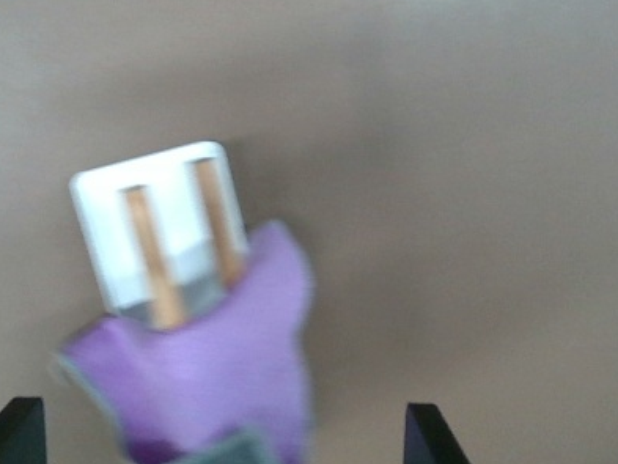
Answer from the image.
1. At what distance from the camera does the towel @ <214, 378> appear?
Approx. 13.1 inches
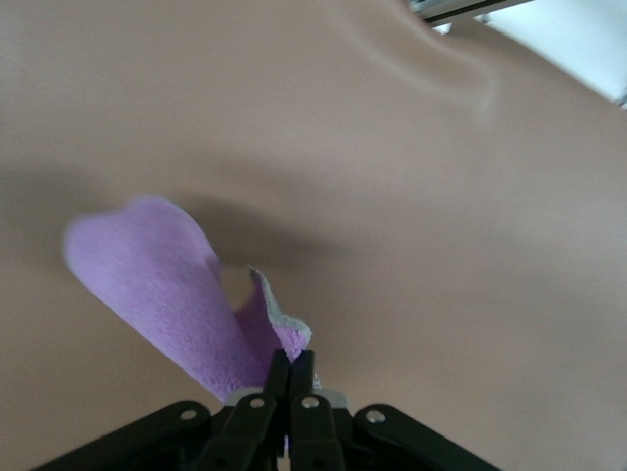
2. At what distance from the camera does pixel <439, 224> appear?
Approx. 24.6 inches
